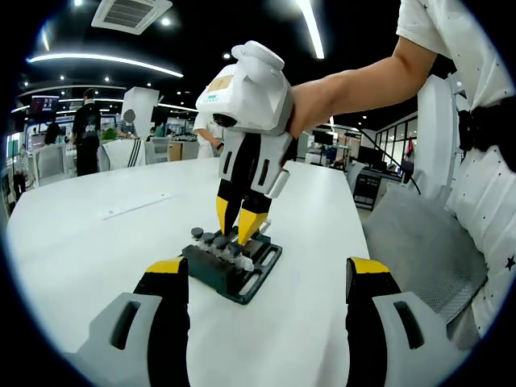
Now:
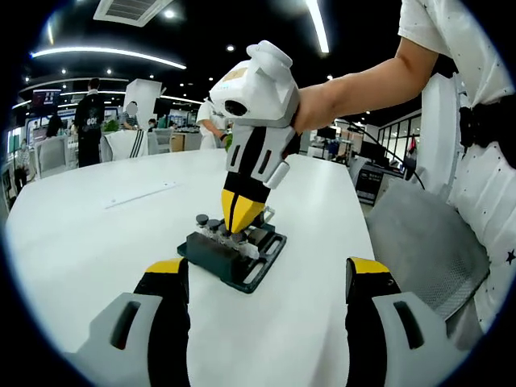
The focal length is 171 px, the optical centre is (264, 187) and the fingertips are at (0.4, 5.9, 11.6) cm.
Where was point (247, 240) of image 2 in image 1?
[241, 253]
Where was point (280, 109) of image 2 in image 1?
[272, 120]
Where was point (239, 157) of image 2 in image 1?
[232, 164]
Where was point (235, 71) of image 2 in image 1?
[221, 78]
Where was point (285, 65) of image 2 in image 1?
[276, 70]
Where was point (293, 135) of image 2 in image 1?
[289, 142]
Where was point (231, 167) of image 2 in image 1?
[224, 174]
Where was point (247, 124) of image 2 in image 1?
[238, 130]
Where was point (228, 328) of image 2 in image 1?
[224, 339]
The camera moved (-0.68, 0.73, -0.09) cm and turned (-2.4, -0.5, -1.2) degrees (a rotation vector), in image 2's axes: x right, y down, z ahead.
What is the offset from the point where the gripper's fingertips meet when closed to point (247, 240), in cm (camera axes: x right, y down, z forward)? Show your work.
Match in image 1: (241, 253)
Lens distortion: small
Without the rotation = (241, 253) rotated by (2.4, 0.5, 1.2) degrees = (242, 244)
Disparity in x = 242 − 247 = -5 px, too small to triangulate
Depth by eye ≈ 21.8 cm
Right of the camera ≈ -2.2 cm
Down from the camera ≈ 7.1 cm
From the fingertips = (right, down, depth) − fingertips = (-2.2, 7.1, 21.8) − (0.4, 5.9, 11.6) = (-2.6, 1.2, 10.2) cm
Between the fingers? no
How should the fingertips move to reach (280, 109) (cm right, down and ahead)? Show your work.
Match in image 1: (272, 120)
Lens distortion: small
Without the rotation = (272, 120) rotated by (2.4, 0.5, 1.2) degrees = (275, 112)
Disparity in x = 275 − 280 = -5 px, too small to triangulate
Depth by eye ≈ 14.5 cm
Right of the camera ≈ 1.5 cm
Down from the camera ≈ -7.1 cm
From the fingertips = (right, down, depth) − fingertips = (1.5, -7.1, 14.5) − (0.4, 5.9, 11.6) = (1.1, -13.0, 2.9) cm
Between the fingers? no
